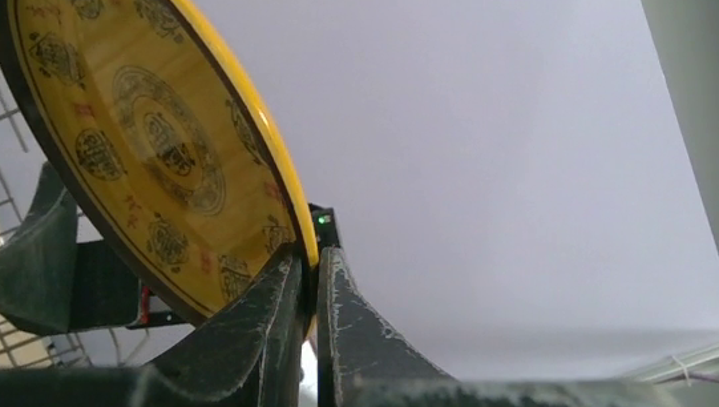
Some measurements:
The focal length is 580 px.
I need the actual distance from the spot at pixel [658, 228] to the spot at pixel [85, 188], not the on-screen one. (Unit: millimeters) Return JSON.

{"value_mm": 790}

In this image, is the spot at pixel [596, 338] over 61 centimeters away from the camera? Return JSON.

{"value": true}

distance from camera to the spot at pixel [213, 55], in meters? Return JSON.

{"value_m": 0.123}

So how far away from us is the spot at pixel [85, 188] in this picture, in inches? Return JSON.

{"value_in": 8.5}

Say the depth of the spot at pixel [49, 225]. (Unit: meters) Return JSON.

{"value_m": 0.286}

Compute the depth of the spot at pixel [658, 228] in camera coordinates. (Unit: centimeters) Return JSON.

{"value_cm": 80.9}

